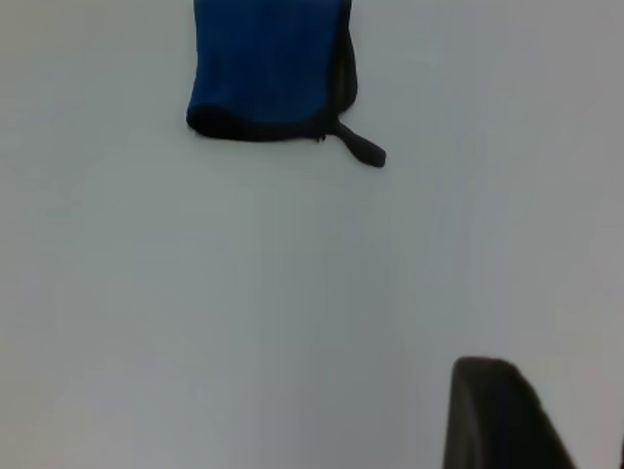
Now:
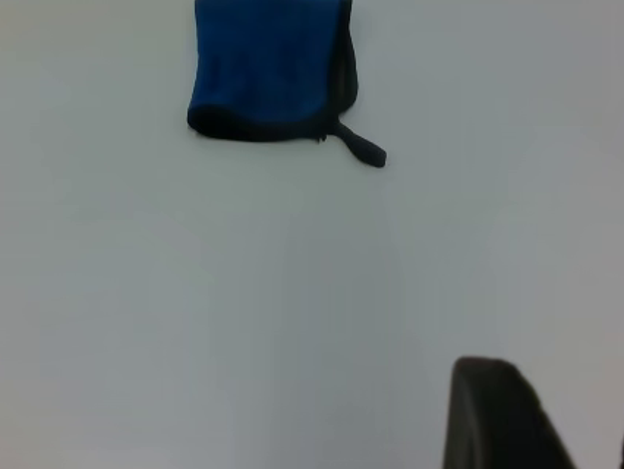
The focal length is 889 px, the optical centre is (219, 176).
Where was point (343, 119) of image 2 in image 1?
[343, 119]
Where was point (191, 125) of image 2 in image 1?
[190, 125]
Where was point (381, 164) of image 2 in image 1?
[381, 164]
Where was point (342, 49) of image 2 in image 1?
[340, 48]
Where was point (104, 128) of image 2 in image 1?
[103, 128]
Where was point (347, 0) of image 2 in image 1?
[347, 0]
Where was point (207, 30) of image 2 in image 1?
[206, 29]
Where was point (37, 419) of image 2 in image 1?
[36, 420]
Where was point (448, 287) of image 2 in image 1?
[448, 287]
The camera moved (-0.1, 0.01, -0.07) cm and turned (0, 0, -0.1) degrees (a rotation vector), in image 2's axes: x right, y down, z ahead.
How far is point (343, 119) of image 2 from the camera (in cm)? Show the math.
Match in image 1: (343, 119)
Lens distortion: small
With the camera's turn undone = (343, 119) rotated by (0, 0, 0.1) degrees = (343, 119)
Shift in x = 343 - 343 = 0 px, too small to triangulate
Estimated depth ≈ 57.5 cm
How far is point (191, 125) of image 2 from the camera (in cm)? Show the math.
Match in image 1: (190, 125)
Lens distortion: small
With the camera's turn undone = (190, 125) rotated by (0, 0, 0.1) degrees = (190, 125)
Shift in x = 190 - 191 = -1 px, too small to triangulate
Estimated depth ≈ 57.0 cm
